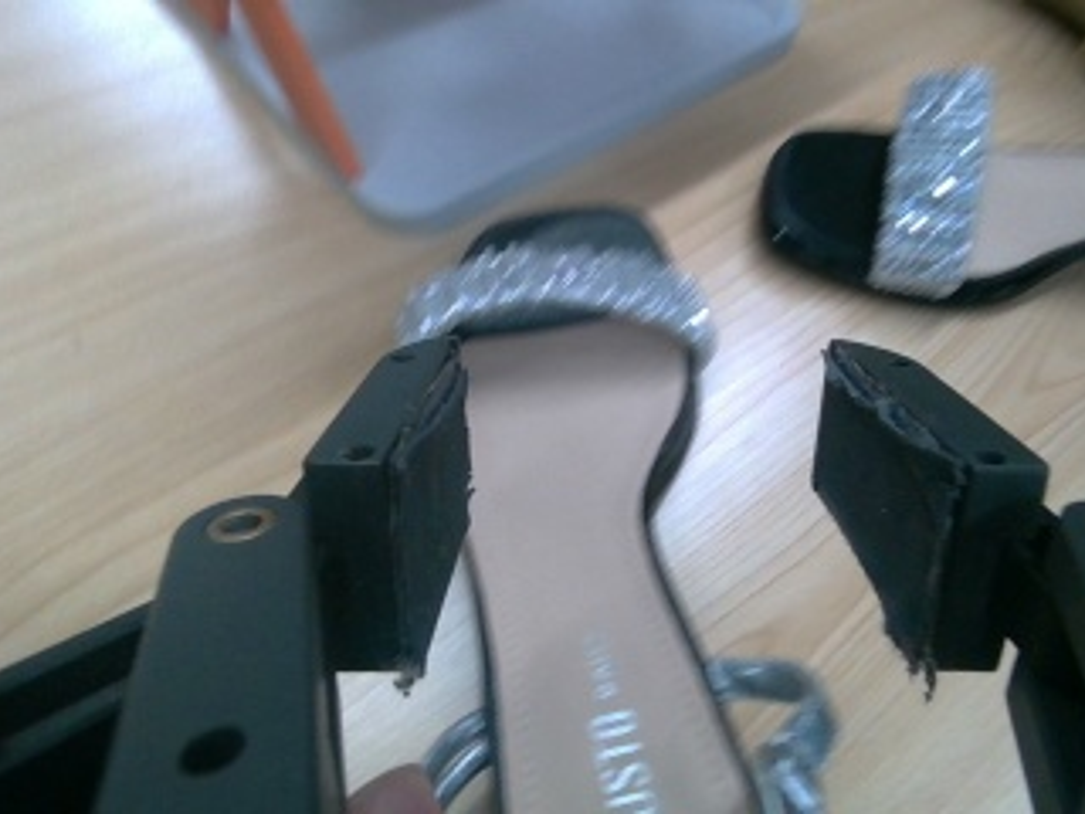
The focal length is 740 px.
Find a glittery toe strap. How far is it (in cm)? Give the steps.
Location: (937, 144)
Opposite edges: (889, 173), (976, 187)
Span in pixels = √((976 - 889)² + (187 - 173)²) = 88 px
Physical span ≈ 3.0 cm
Distance from the camera = focal length × physical span / span in pixels = 740 × 3.0 / 88 = 25.2 cm
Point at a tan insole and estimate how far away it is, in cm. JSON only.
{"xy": [608, 720], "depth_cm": 15.4}
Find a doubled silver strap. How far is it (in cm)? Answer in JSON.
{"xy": [744, 680], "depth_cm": 16.5}
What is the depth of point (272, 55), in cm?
26.0
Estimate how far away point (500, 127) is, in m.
0.302
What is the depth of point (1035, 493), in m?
0.077
